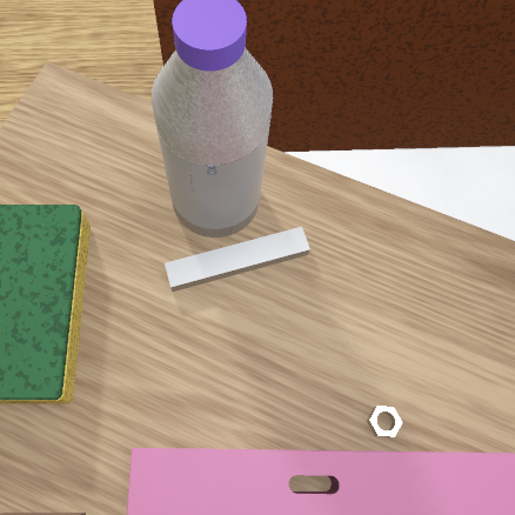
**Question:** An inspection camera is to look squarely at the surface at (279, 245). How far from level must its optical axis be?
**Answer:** about 90°

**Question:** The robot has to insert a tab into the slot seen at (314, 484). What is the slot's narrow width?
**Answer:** about 0.9 cm

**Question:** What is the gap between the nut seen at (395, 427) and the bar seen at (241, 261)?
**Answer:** about 10.0 cm

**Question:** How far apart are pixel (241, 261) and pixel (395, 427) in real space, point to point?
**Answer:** about 13.0 cm

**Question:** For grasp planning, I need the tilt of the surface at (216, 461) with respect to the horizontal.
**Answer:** about 0°

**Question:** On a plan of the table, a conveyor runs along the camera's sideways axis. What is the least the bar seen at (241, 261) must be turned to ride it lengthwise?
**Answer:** about 17°

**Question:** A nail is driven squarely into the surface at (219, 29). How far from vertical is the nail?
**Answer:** about 0°

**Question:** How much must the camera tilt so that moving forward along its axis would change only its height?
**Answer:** about 20°

